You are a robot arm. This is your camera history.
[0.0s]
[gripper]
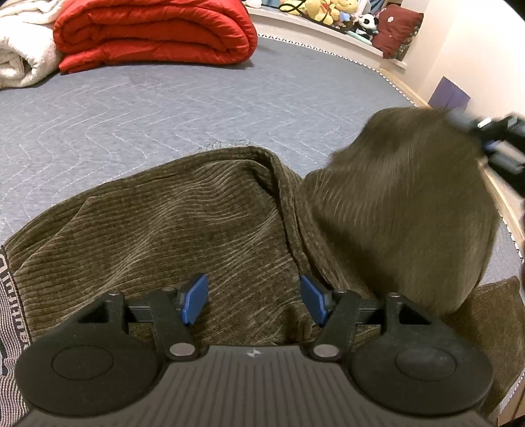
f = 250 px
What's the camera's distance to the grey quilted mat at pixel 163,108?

Close to 396 millimeters.

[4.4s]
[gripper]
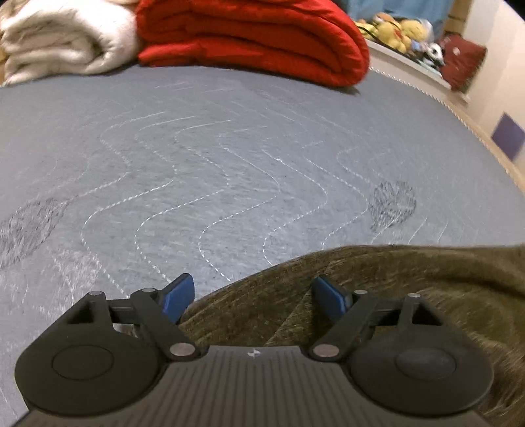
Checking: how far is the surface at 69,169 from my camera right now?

Somewhere near 226 millimeters.

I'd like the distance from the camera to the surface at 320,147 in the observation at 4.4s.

Estimated at 339 millimeters.

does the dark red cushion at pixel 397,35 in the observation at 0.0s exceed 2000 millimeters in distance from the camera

No

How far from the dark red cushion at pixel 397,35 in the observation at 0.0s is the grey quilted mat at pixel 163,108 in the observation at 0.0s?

Looks like 1336 millimeters.

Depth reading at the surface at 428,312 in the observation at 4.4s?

71 millimeters from the camera.

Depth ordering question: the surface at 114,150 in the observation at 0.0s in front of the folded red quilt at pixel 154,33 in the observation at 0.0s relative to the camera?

Yes

